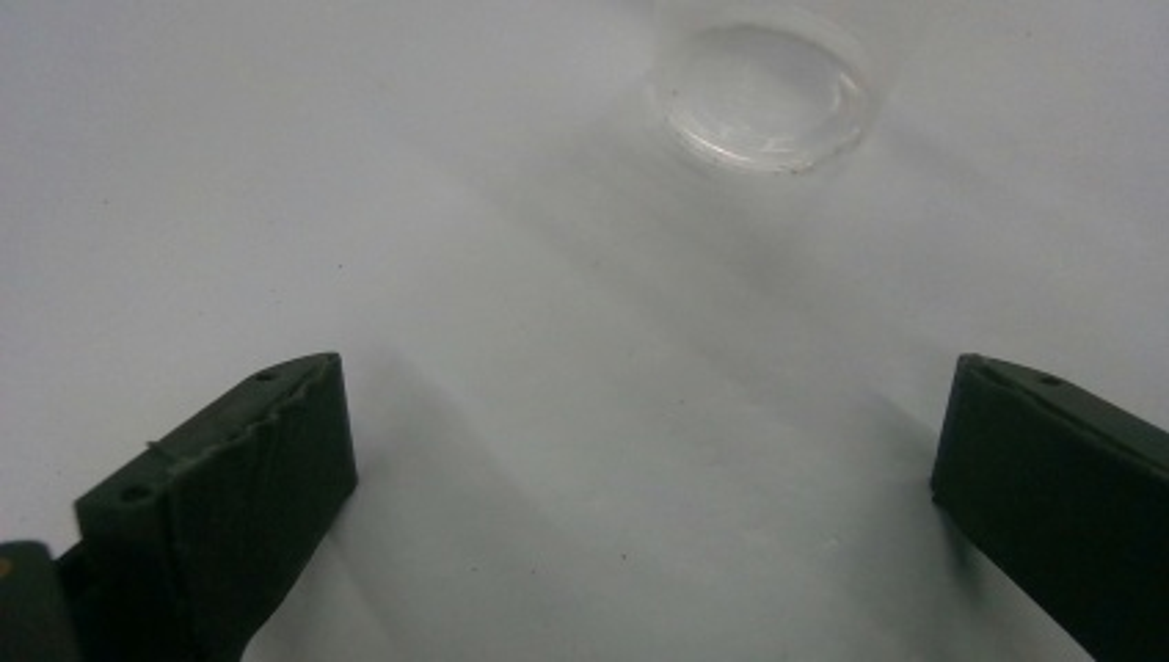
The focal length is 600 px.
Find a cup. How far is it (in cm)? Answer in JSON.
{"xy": [773, 67], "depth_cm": 13.7}
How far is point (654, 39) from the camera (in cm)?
14.1
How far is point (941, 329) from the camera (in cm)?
10.9
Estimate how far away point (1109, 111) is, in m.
0.13
